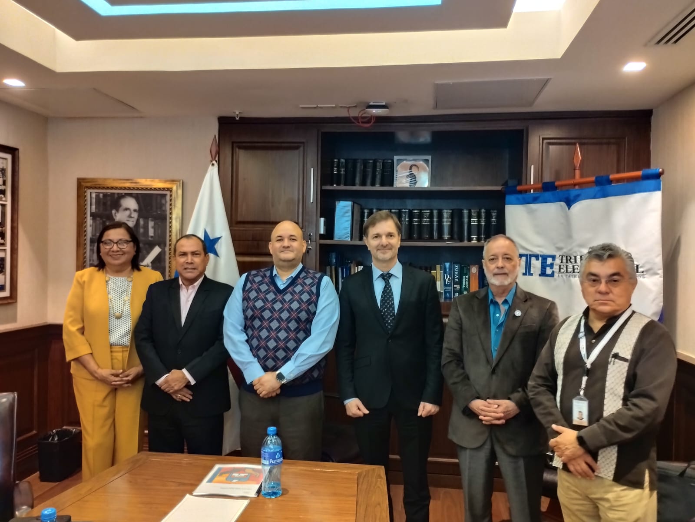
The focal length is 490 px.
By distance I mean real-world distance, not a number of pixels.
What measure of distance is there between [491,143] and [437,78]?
1194 millimetres

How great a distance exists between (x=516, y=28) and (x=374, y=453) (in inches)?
82.2

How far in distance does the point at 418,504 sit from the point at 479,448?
0.45 meters

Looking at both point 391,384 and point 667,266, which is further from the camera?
point 667,266

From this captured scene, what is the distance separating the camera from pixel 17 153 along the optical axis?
323 cm

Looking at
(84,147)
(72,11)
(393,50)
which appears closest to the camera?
(72,11)

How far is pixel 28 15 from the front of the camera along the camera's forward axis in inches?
92.7

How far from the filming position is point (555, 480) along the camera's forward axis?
2.37m

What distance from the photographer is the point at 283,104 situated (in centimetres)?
305

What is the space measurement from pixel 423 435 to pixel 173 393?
1.19 metres

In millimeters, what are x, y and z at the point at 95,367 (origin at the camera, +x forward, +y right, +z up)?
(2480, -1285, -542)

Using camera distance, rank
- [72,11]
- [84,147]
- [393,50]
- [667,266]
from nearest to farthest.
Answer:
[72,11]
[393,50]
[667,266]
[84,147]

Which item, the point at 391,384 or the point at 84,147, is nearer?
the point at 391,384

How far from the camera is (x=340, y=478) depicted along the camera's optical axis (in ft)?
5.27

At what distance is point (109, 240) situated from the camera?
2.52 metres

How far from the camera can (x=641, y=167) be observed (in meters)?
3.04

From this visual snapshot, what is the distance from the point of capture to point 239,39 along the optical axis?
7.98 feet

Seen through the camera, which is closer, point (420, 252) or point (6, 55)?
point (6, 55)

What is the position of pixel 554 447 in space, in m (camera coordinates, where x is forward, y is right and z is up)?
(1.71, 0.73, -0.65)

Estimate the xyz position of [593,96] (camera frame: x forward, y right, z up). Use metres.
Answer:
(2.80, 1.42, 0.95)

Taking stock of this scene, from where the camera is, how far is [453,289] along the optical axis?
136 inches

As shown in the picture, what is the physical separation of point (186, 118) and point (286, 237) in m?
1.69

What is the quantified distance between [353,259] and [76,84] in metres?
2.09
